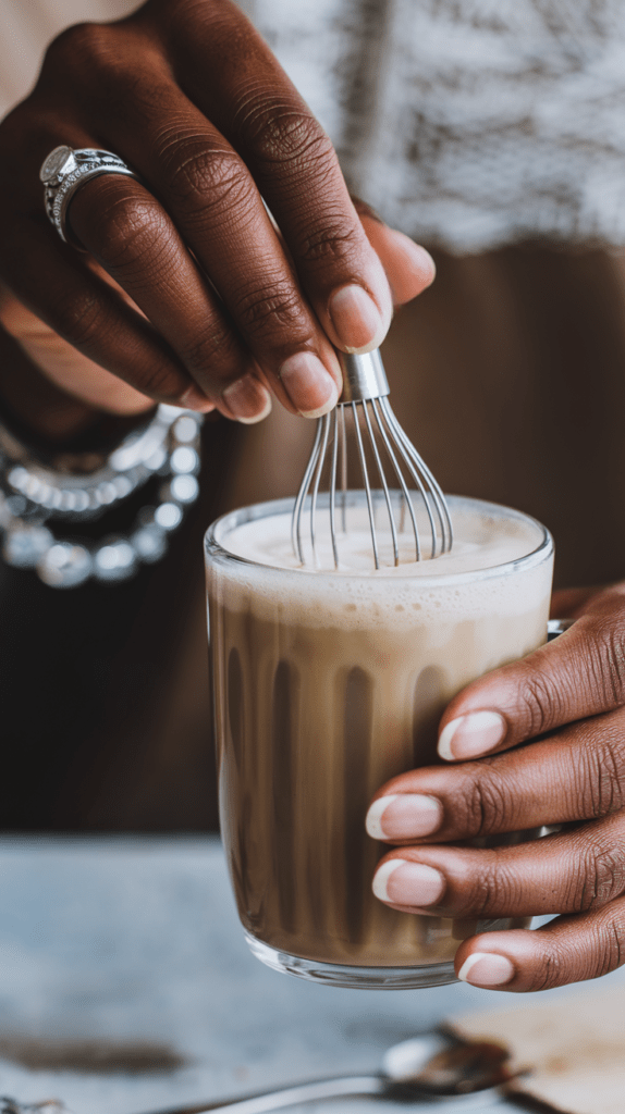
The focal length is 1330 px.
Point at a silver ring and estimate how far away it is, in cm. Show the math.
Location: (74, 176)
Edges: (46, 201), (109, 150)
Span in the image = sqrt((109 - 46)^2 + (201 - 150)^2) = 81 px
Physical span ≈ 1.8 cm
Depth = focal length * physical span / span in the image = 1330 * 1.8 / 81 = 29.6 cm
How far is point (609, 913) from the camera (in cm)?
30.7
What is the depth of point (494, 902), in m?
0.29
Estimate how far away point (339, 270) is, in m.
0.28
